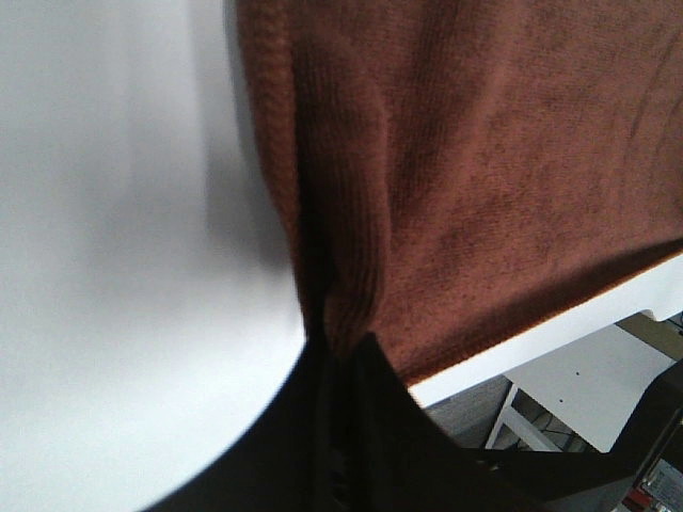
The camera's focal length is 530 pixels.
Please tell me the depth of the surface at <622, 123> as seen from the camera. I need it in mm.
215 millimetres
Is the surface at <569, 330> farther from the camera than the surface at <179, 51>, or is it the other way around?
the surface at <569, 330>
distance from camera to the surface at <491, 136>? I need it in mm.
167 millimetres
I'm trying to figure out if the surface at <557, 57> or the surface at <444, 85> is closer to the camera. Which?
the surface at <444, 85>
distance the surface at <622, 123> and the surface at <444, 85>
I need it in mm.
115 millimetres
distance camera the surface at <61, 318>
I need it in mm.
110 millimetres
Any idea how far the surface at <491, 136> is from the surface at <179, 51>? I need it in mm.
103 millimetres
